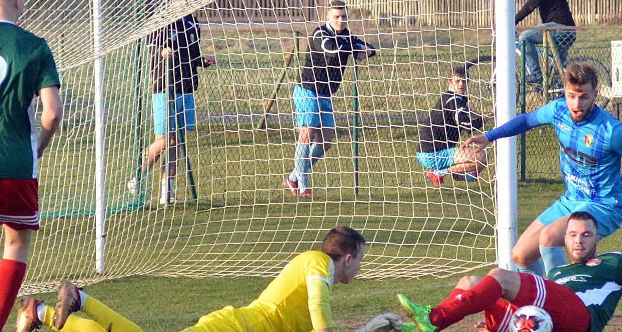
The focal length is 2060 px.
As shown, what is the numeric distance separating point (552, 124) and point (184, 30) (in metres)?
6.20

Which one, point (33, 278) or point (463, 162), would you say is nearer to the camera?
point (33, 278)

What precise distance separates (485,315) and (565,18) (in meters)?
16.6

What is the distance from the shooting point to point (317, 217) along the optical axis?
19.1m

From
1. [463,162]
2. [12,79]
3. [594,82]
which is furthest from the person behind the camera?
[463,162]

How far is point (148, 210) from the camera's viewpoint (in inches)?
763

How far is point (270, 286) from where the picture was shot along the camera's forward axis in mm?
9881

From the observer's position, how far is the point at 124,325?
918 cm

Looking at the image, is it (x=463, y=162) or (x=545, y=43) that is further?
(x=545, y=43)

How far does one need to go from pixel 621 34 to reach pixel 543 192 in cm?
2398

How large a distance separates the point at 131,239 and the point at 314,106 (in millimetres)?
3096

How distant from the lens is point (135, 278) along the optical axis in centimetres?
1478

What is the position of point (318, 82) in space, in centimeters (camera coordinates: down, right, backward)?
(-71, 6, -1752)

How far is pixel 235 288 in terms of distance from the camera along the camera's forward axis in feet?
45.3

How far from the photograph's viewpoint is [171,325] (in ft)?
38.0

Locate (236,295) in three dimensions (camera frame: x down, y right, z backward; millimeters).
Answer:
(838, -479, -13304)

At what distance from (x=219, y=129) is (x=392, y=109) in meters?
2.82

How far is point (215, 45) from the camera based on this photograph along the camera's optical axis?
20676mm

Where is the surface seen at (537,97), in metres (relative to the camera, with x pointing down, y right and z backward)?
(-0.86, 2.83, -25.73)

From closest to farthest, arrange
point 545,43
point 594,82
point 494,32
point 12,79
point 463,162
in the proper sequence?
point 12,79 → point 594,82 → point 494,32 → point 463,162 → point 545,43

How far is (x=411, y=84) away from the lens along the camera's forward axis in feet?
62.0

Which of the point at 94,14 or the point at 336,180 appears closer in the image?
the point at 94,14

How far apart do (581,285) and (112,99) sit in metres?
7.49
